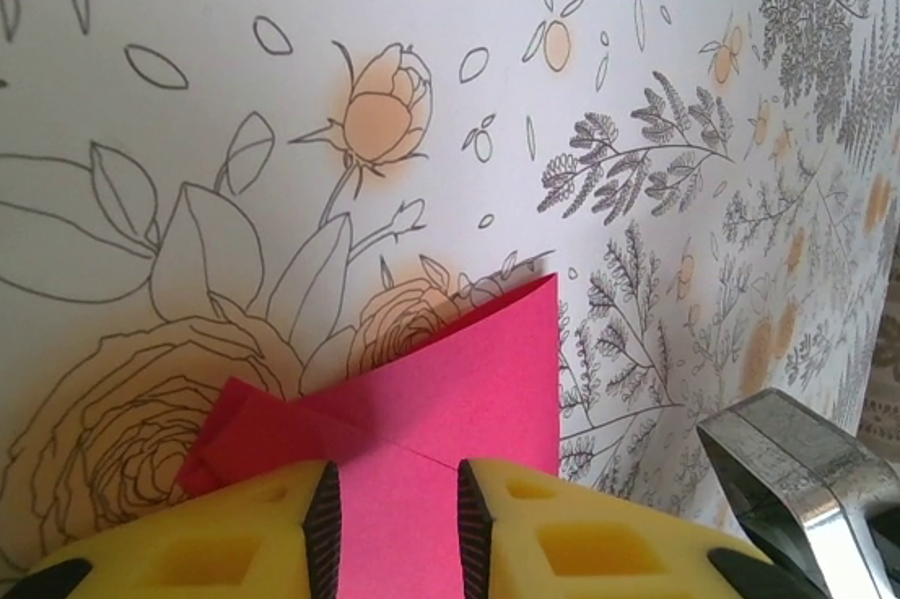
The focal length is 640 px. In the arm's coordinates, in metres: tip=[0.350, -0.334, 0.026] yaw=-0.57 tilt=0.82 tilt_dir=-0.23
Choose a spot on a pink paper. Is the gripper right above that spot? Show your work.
Pink paper: at (454, 399)
Going straight down, the gripper lands at: (358, 464)
Offset right in the picture ≈ 0.022 m
Offset up in the picture ≈ 0.003 m
Picture right, in the arm's axes = (cos(yaw), sin(yaw)) = (cos(-0.57), sin(-0.57)) = (0.842, -0.540)
Picture up, in the arm's axes = (-sin(yaw), cos(yaw)) = (0.540, 0.842)
Move = offset right × picture right + offset up × picture up = 0.022 × (0.842, -0.540) + 0.003 × (0.540, 0.842) = (0.020, -0.009) m
Target = tip + move = (0.350, -0.334) + (0.020, -0.009) = (0.370, -0.343) m
Length of the move = √(0.020² + (-0.009)²) = 0.022 m
Lined up (within 0.02 m)? 0.022 ≥ 0.02, so no
